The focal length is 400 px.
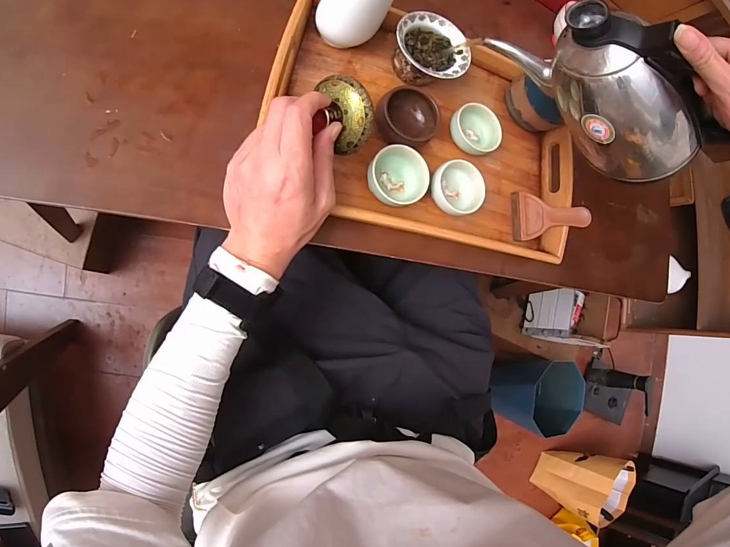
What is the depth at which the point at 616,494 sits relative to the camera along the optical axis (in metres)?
1.10

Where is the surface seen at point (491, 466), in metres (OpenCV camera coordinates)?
(0.406, 0.637, 1.160)

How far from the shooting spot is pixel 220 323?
28.4 cm

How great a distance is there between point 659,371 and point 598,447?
1.795 ft

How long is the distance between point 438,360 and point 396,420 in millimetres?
92

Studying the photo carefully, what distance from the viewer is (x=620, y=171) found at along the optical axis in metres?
0.31

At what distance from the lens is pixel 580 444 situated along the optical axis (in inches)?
52.77

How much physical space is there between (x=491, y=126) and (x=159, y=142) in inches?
13.56

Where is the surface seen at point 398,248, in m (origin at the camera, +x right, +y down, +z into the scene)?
(0.034, -0.025, 0.405)

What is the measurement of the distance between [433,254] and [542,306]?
0.66 metres

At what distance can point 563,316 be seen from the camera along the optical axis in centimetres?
86.8

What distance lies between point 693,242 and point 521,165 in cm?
134.1

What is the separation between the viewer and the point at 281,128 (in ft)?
0.87

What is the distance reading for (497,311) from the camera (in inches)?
38.98

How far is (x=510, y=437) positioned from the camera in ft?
3.93

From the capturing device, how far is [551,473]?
118.7cm

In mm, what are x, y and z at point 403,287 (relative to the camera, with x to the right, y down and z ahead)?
(55, 21, 565)

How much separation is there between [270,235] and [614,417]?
169.8cm
